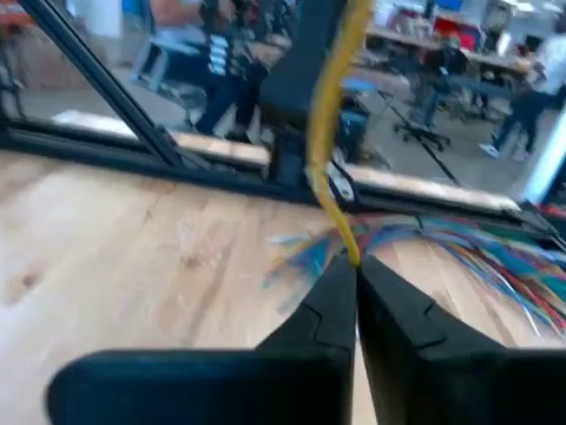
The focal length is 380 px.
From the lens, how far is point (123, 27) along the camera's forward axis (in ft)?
11.16

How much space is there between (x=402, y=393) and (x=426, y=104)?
156.17 inches

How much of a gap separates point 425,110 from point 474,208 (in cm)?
347.5

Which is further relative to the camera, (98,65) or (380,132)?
(380,132)

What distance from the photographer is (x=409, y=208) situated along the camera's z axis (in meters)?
0.48

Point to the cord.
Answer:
[326, 130]

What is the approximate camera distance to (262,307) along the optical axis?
302 millimetres

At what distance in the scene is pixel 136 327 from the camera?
26.8 centimetres

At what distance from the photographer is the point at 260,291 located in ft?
1.05

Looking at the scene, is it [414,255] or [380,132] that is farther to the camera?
[380,132]

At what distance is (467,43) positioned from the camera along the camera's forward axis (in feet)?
11.26

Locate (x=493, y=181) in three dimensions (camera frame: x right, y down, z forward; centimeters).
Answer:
(172.0, -25.6, 297.1)

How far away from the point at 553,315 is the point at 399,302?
0.37 m

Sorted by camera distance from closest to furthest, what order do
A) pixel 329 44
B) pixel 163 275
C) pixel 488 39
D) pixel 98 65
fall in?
pixel 163 275
pixel 329 44
pixel 98 65
pixel 488 39

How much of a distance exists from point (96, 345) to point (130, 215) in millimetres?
164

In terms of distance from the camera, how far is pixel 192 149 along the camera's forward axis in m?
0.52

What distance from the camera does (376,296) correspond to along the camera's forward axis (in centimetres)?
7.8

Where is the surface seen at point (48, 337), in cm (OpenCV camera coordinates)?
(-14.5, 7.7, 25.2)
